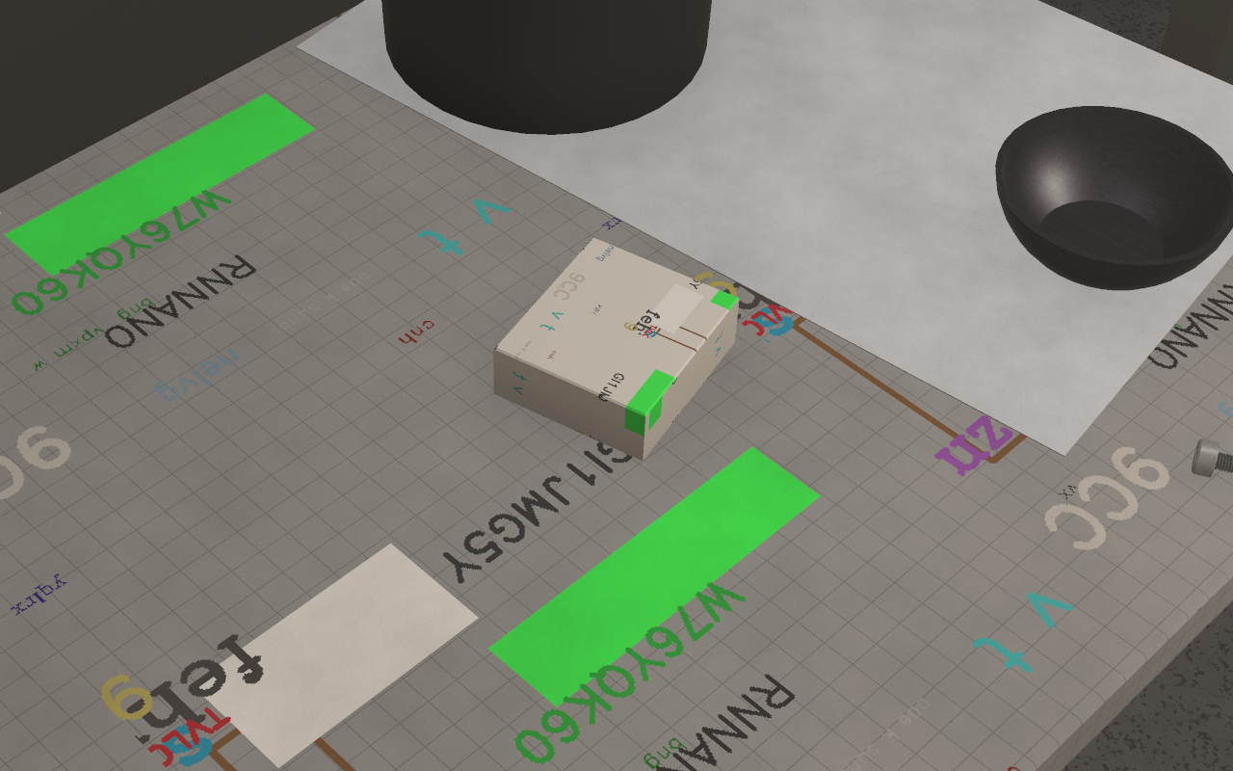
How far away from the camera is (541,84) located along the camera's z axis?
3.267 feet

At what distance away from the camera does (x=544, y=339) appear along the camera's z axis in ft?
2.89

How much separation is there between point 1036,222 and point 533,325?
0.25m

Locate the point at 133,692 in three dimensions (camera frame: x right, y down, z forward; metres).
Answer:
(-0.181, 0.115, 0.786)

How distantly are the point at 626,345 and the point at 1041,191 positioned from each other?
0.766ft

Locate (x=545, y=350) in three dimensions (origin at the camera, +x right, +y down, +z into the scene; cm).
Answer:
(-3.0, -1.5, 87.8)

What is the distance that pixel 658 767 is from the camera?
2.529 feet

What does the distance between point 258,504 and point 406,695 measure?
0.373ft

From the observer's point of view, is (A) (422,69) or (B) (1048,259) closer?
(B) (1048,259)

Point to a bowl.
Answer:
(1114,196)

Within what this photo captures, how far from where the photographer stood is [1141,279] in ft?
3.02

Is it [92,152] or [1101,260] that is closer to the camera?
[1101,260]

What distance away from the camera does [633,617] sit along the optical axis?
32.22 inches

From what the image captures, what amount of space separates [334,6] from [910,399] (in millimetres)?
717

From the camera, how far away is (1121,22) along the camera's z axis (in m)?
2.53

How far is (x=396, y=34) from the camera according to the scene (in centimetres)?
102.8

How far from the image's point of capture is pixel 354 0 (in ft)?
4.90

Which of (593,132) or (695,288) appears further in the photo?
(593,132)
